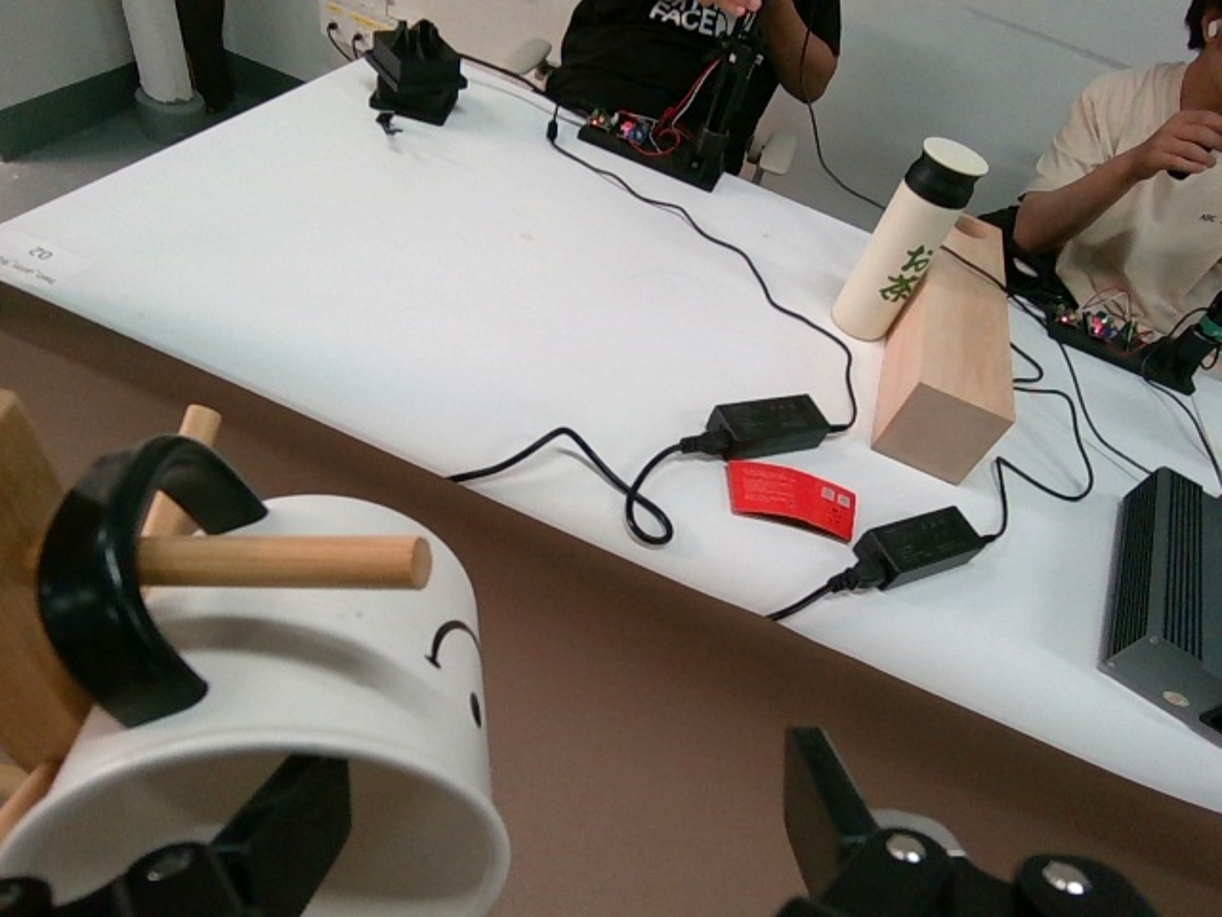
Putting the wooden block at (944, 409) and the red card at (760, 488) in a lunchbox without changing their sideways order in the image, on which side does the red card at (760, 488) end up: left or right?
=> left
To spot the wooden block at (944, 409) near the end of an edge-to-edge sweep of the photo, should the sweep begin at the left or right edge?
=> left
